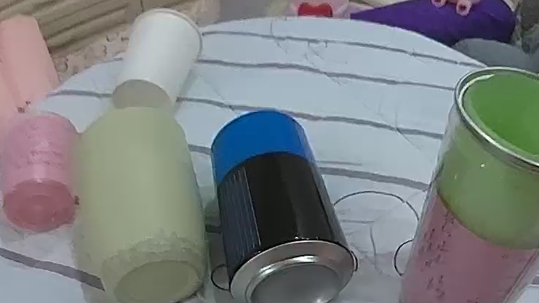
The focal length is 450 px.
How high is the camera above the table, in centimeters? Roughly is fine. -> Around 22 centimetres
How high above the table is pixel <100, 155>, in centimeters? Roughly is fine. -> Around 6 centimetres
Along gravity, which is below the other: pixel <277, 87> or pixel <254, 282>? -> Pixel <277, 87>
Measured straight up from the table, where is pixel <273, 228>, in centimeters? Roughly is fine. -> Around 6 centimetres
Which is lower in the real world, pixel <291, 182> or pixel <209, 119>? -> Pixel <209, 119>
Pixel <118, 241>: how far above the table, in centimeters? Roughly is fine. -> Around 5 centimetres
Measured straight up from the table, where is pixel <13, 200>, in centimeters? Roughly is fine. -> Around 4 centimetres
